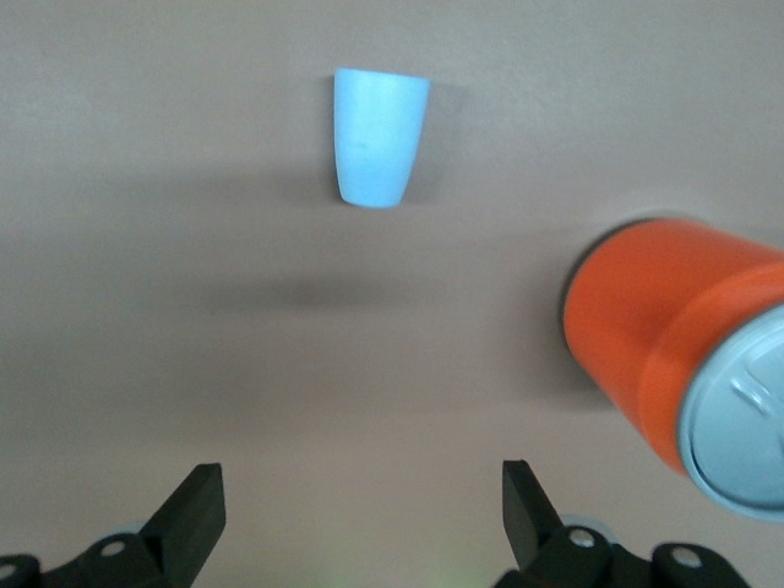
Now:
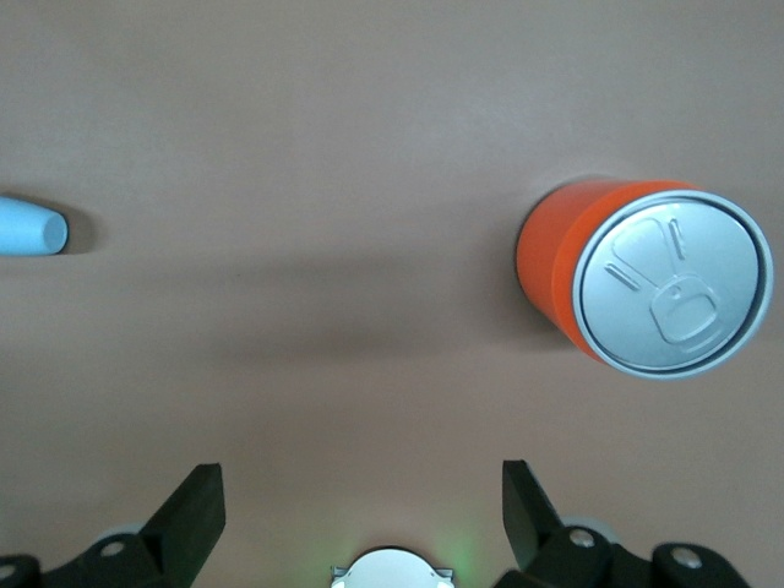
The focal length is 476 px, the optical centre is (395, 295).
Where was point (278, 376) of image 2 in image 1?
[258, 428]
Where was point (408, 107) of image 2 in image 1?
[445, 106]
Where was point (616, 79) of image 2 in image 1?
[719, 89]
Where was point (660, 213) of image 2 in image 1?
out of view
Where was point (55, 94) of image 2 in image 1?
out of view
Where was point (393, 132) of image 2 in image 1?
[423, 139]
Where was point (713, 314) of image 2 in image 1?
out of view
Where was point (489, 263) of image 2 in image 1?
[528, 310]
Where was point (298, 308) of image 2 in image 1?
[286, 351]
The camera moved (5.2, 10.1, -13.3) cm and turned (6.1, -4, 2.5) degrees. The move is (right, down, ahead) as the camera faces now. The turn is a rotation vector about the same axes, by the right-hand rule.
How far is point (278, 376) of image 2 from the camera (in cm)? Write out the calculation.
In image 1: (258, 428)
Lens distortion: small
Corrected for the turn = (258, 428) rotated by (-6.1, 4, -2.5) degrees = (296, 487)
Disparity in y = 487 - 376 = 111 px
Pixels from centre = 487 - 295 = 192 px
Depth = (focal length × move down - pixels from centre × move ahead) / disparity = (476 × 10.1 - 192 × (-13.3)) / 111 = (4807.6 - (-2553.6)) / 111 = 7361.2 / 111 = 66.3 cm
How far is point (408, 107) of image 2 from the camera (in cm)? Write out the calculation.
In image 1: (445, 106)
Lens distortion: small
Corrected for the turn = (445, 106) rotated by (-6.1, 4, -2.5) degrees = (469, 158)
Disparity in x = 469 - 408 = 61 px
Pixels from centre = 469 - 395 = 74 px
Depth = (focal length × move right - pixels from centre × move ahead) / disparity = (476 × 5.2 - 74 × (-13.3)) / 61 = (2475.2 - (-984.2)) / 61 = 3459.4 / 61 = 56.7 cm
